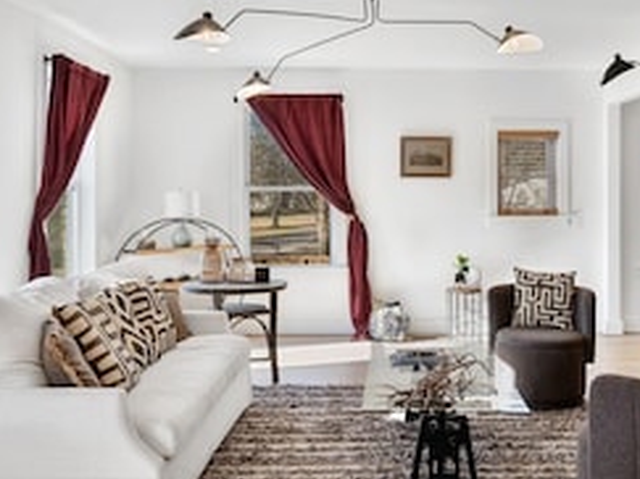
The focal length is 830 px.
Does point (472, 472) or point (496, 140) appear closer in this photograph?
point (472, 472)

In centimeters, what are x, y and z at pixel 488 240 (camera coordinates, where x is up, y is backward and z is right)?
(-1, -764, 158)

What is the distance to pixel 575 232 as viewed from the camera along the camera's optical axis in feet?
25.1

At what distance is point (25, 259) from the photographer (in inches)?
215

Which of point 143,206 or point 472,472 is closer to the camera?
point 472,472

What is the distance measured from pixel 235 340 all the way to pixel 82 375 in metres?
1.62

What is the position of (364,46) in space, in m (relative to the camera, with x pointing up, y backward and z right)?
(1.52, -6.48, 0.36)

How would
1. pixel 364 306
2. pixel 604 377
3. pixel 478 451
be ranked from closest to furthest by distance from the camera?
1. pixel 604 377
2. pixel 478 451
3. pixel 364 306

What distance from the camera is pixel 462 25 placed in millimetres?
5630

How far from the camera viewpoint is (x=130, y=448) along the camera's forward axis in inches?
123

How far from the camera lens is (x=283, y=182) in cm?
773

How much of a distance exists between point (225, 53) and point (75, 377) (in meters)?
4.19

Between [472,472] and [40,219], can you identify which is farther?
[40,219]

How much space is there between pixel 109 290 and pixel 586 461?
8.47ft

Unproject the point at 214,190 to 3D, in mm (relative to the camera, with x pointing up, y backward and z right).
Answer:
(453, -7717, -949)

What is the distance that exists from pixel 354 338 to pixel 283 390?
79.2 inches

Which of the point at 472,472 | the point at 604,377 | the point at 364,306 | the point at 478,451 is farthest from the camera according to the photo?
the point at 364,306

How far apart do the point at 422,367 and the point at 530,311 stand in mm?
1225

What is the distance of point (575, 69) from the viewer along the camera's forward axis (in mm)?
7520

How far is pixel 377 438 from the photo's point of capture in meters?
4.44

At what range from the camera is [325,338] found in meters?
7.55

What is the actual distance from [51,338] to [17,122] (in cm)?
237

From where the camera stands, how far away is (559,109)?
7568 mm
